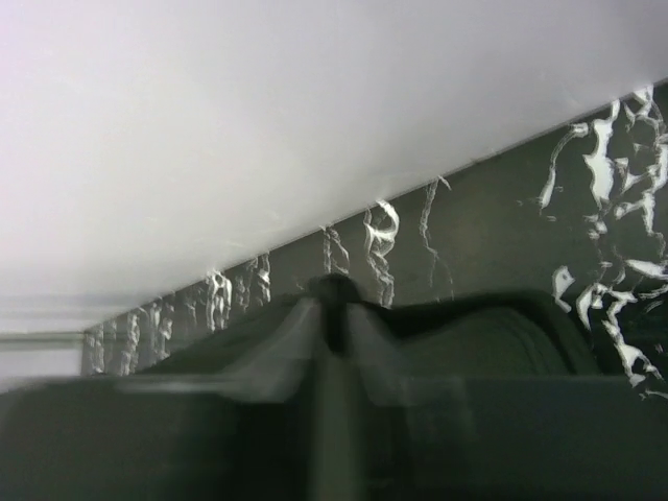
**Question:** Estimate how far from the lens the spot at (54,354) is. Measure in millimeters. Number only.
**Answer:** 759

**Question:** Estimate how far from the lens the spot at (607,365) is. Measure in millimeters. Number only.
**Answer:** 173

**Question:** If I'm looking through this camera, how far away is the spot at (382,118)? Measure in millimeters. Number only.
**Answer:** 190

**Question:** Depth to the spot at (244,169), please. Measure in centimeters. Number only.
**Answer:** 22.4

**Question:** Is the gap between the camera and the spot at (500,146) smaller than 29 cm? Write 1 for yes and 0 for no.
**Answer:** 1

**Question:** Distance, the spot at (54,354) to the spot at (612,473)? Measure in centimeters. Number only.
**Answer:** 93.1

